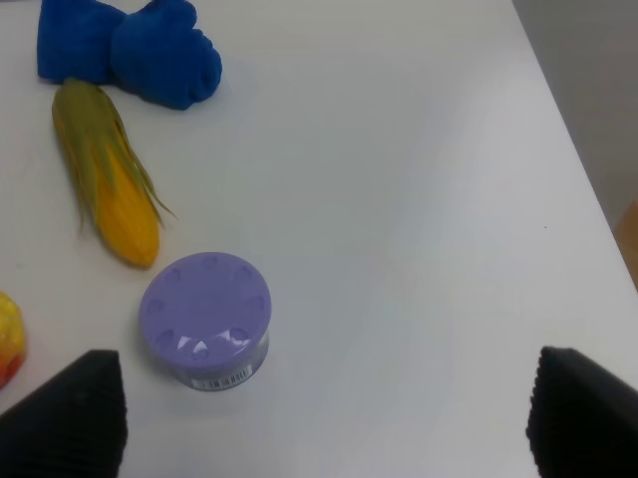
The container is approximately 7.5 centimeters in width.
